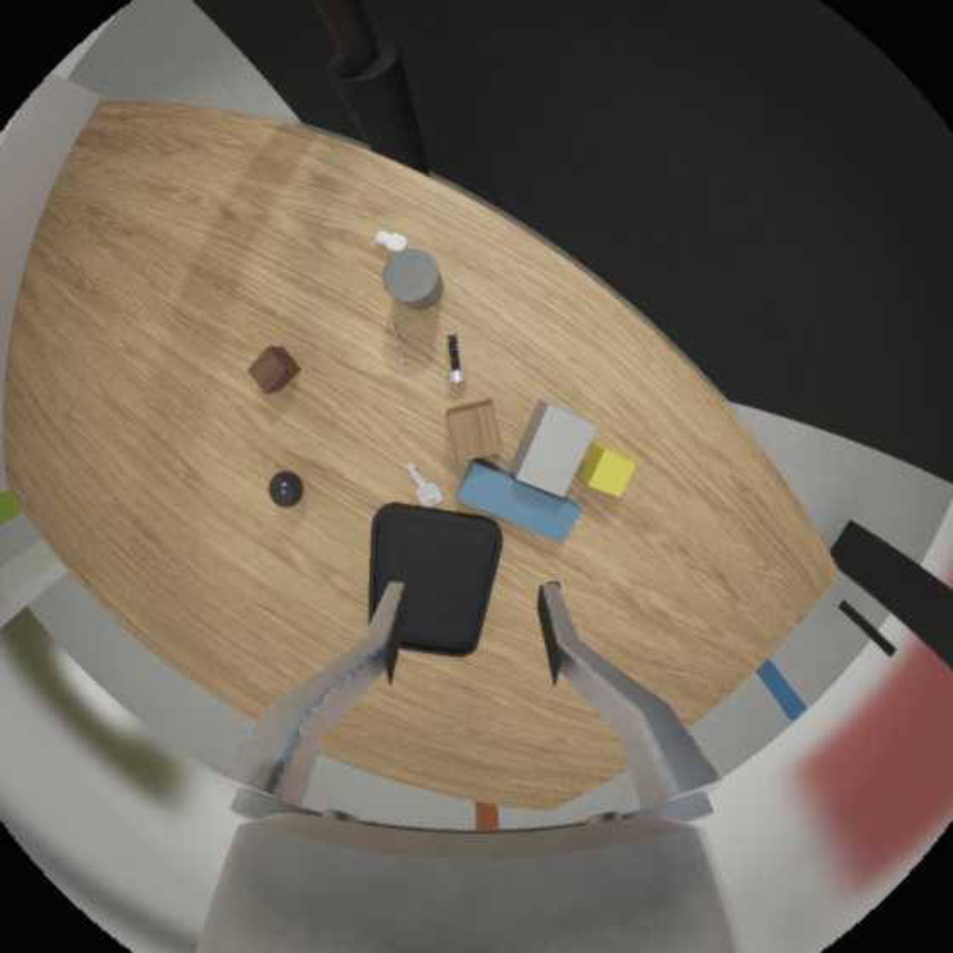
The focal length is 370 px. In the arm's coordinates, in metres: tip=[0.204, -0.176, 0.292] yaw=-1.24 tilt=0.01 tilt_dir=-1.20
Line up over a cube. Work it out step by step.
Cube: at (473, 429)
Where the gripper would land: (471, 434)
Offset right in the image ≈ 0.002 m
Offset up in the image ≈ 0.005 m
Image right, in the arm's axes = (cos(yaw), sin(yaw)) = (cos(-1.24), sin(-1.24)) = (0.325, -0.946)
Image up, in the arm's axes = (-sin(yaw), cos(yaw)) = (0.946, 0.325)
Move = offset right × image right + offset up × image up = 0.002 × (0.325, -0.946) + 0.005 × (0.946, 0.325) = (0.005, 0.000) m
New position = tip + move = (0.204, -0.176) + (0.005, 0.000) = (0.209, -0.176) m
Length of the move = √(0.005² + 0.000²) = 0.005 m
Lined up to begin with (within 0.02 m)? 0.005 < 0.02, so yes
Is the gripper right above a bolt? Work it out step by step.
Bolt: at (455, 361)
Where the gripper would land: (471, 434)
Offset right in the image ≈ -0.017 m
Offset up in the image ≈ 0.067 m
Image right, in the arm's axes = (cos(yaw), sin(yaw)) = (cos(-1.24), sin(-1.24)) = (0.325, -0.946)
Image up, in the arm's axes = (-sin(yaw), cos(yaw)) = (0.946, 0.325)
Move = offset right × image right + offset up × image up = -0.017 × (0.325, -0.946) + 0.067 × (0.946, 0.325) = (0.058, 0.038) m
New position = tip + move = (0.204, -0.176) + (0.058, 0.038) = (0.262, -0.138) m
Length of the move = √(0.058² + 0.038²) = 0.069 m
Lined up (within 0.02 m)? 0.069 ≥ 0.02, so no
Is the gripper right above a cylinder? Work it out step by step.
Cylinder: at (412, 279)
Where the gripper would land: (471, 434)
Offset right in the image ≈ -0.051 m
Offset up in the image ≈ 0.140 m
Image right, in the arm's axes = (cos(yaw), sin(yaw)) = (cos(-1.24), sin(-1.24)) = (0.325, -0.946)
Image up, in the arm's axes = (-sin(yaw), cos(yaw)) = (0.946, 0.325)
Move = offset right × image right + offset up × image up = -0.051 × (0.325, -0.946) + 0.140 × (0.946, 0.325) = (0.116, 0.094) m
New position = tip + move = (0.204, -0.176) + (0.116, 0.094) = (0.320, -0.082) m
Length of the move = √(0.116² + 0.094²) = 0.149 m
Lined up (within 0.02 m)? 0.149 ≥ 0.02, so no
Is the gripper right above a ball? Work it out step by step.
Ball: at (286, 489)
Where the gripper would land: (471, 434)
Offset right in the image ≈ -0.202 m
Offset up in the image ≈ -0.061 m
Image right, in the arm's axes = (cos(yaw), sin(yaw)) = (cos(-1.24), sin(-1.24)) = (0.325, -0.946)
Image up, in the arm's axes = (-sin(yaw), cos(yaw)) = (0.946, 0.325)
Move = offset right × image right + offset up × image up = -0.202 × (0.325, -0.946) + (-0.061) × (0.946, 0.325) = (-0.123, 0.171) m
New position = tip + move = (0.204, -0.176) + (-0.123, 0.171) = (0.081, -0.005) m
Length of the move = √((-0.123)² + 0.171²) = 0.211 m
Lined up (within 0.02 m)? 0.211 ≥ 0.02, so no
